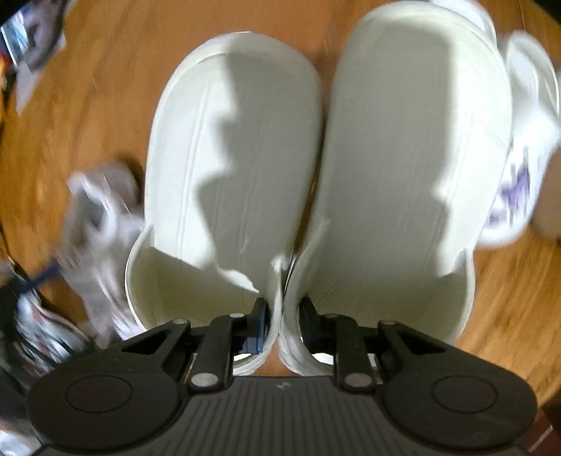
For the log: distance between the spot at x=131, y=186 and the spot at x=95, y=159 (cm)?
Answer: 8.7 cm
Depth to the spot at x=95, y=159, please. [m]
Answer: 0.276 m
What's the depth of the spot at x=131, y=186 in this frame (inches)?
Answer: 10.6 in
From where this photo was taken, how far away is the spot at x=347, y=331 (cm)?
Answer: 8.4 cm
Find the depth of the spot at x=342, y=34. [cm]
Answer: 20.9 cm
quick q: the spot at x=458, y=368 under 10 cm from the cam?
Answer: yes
